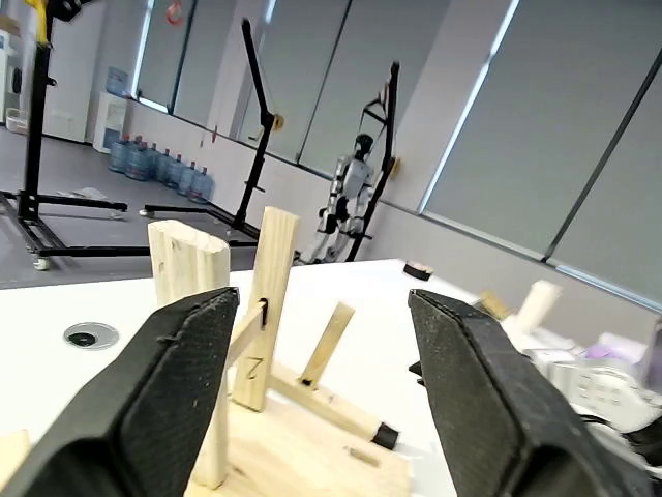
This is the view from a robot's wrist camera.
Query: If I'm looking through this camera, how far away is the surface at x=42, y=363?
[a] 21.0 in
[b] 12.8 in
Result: [b]
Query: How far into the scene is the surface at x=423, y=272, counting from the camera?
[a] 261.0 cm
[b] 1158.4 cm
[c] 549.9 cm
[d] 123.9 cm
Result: [d]
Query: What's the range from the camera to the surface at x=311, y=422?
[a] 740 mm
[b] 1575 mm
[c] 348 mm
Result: [c]
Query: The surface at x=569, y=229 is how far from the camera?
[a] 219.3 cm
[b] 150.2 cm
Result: [a]
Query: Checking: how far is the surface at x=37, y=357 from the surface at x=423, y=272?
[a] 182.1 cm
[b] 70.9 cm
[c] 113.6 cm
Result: [c]
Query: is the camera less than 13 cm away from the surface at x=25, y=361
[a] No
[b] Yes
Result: [a]
